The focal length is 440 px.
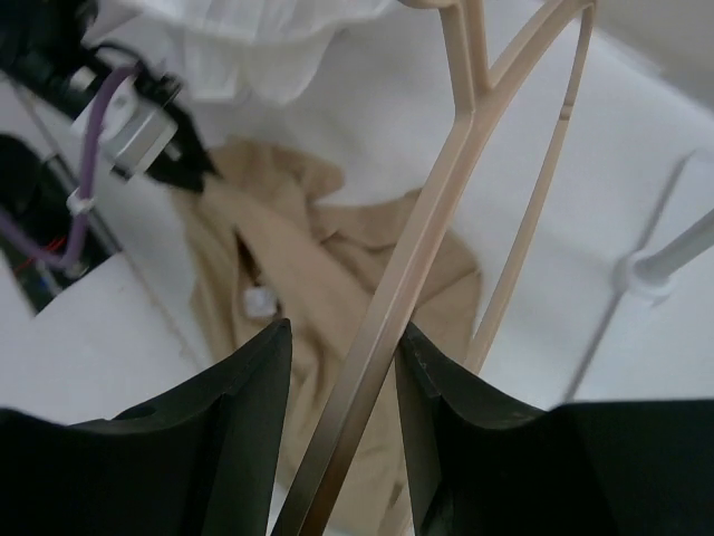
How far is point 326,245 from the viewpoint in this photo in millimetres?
525

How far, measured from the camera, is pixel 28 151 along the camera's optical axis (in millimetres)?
485

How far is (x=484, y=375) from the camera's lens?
1.540ft

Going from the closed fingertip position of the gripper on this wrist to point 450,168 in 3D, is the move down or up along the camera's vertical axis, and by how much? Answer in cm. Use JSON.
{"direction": "up", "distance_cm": 5.1}

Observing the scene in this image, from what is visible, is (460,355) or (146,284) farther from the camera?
(146,284)

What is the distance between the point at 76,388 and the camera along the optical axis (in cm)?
49.6

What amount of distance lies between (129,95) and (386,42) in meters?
0.479

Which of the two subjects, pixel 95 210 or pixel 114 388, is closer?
pixel 114 388

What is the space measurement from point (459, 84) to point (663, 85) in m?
0.619

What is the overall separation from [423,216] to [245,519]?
0.089 meters

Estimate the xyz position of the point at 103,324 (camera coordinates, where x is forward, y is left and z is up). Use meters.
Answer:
(0.521, 0.305, -0.063)

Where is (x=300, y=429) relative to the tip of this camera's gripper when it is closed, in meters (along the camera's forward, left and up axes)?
(0.256, 0.049, -0.126)

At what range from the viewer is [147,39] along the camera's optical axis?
696 mm

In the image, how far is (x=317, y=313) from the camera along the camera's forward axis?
17.08 inches

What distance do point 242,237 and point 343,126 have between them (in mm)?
235

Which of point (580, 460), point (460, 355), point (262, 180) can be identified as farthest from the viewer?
point (262, 180)

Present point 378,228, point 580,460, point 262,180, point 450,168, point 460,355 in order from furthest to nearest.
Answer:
point 262,180
point 378,228
point 460,355
point 450,168
point 580,460

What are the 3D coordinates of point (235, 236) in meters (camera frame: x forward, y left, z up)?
(0.475, 0.133, 0.038)

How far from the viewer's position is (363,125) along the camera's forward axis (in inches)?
23.55

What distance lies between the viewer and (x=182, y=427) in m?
0.063

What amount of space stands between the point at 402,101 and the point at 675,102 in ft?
1.177

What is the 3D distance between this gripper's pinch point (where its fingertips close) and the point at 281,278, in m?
0.306

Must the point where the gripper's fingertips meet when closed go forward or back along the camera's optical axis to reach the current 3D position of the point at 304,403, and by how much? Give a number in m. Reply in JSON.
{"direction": "forward", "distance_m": 0.259}

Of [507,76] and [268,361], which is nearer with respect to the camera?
[268,361]

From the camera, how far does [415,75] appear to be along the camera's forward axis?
622 millimetres

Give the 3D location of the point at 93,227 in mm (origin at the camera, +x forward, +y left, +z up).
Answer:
(572, 348, 57)

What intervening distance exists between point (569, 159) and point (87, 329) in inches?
24.69
